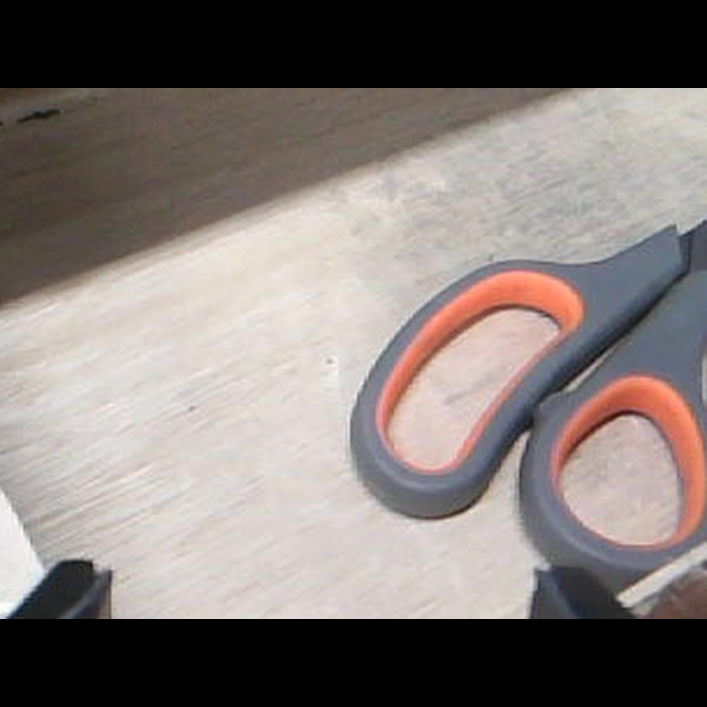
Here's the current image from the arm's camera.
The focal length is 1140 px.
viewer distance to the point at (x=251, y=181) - 30.3 centimetres
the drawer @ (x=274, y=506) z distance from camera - 23.9 centimetres
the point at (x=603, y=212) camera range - 30.3 centimetres
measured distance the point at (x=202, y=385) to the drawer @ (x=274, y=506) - 3.6 centimetres
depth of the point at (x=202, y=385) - 25.8 centimetres
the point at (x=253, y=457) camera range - 24.6 centimetres
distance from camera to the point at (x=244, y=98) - 32.7 centimetres
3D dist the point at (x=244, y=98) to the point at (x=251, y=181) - 3.6 centimetres
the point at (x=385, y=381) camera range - 24.8 centimetres
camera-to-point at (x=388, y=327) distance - 27.3 centimetres
